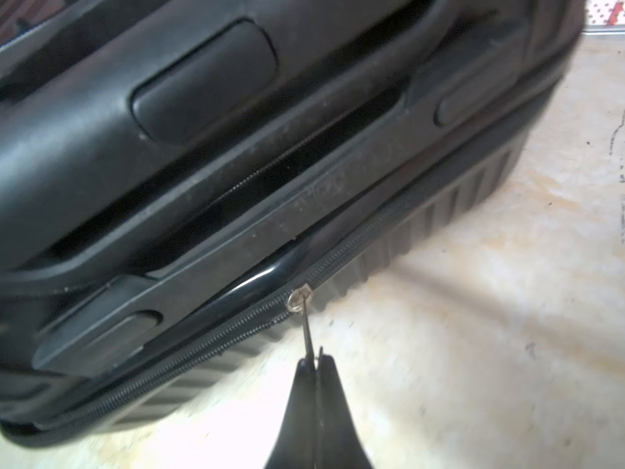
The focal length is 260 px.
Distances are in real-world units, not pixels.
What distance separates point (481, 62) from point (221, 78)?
88 mm

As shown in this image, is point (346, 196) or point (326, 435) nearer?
point (326, 435)

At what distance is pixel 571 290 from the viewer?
18.6cm

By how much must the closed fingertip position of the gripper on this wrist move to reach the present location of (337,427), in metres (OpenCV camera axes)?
(0.006, -0.005, -0.029)

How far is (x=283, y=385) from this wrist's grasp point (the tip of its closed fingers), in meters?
0.13

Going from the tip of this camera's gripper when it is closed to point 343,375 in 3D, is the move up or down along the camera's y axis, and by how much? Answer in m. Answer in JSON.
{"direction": "down", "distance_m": 0.051}

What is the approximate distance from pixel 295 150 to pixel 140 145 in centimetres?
4.5

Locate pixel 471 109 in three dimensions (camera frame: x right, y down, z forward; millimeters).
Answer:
(62, -45, 102)

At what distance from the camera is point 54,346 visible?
9.3 centimetres

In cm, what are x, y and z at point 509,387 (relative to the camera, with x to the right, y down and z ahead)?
(12.7, 9.2, 17.0)

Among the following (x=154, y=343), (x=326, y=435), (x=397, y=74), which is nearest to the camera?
(x=326, y=435)

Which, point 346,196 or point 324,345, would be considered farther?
point 324,345

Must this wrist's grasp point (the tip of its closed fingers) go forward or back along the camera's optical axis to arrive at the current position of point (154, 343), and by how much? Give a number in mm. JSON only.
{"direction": "forward", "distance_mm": 21}

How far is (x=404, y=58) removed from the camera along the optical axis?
8.4 cm

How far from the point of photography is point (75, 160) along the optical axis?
2.62 inches

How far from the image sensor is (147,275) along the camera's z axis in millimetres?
91

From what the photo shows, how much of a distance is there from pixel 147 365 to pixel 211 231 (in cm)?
7.9

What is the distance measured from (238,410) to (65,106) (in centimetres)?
22.0

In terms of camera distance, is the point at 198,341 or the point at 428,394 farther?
the point at 428,394

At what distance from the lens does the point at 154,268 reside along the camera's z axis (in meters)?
0.09

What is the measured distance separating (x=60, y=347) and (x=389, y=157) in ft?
0.44

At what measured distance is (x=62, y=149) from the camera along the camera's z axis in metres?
0.07

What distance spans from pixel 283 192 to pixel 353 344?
158 mm

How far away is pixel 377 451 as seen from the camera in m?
0.17

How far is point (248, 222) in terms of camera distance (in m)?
0.09

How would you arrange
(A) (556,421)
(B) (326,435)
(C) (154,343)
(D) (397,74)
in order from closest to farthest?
(B) (326,435) < (D) (397,74) < (C) (154,343) < (A) (556,421)

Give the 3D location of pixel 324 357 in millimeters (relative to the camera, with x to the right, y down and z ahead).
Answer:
(4, 39, 91)
